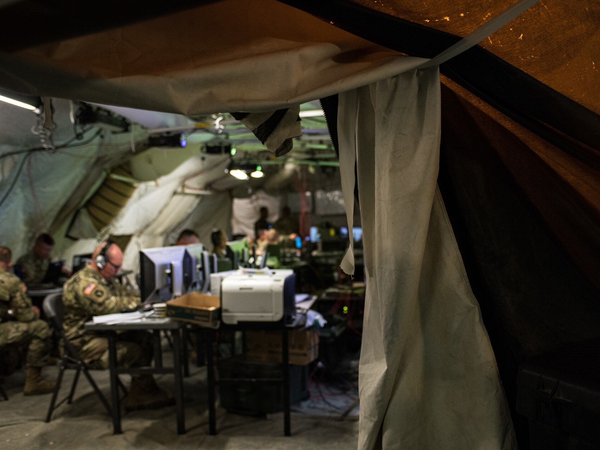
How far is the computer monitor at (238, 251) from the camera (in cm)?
557.0
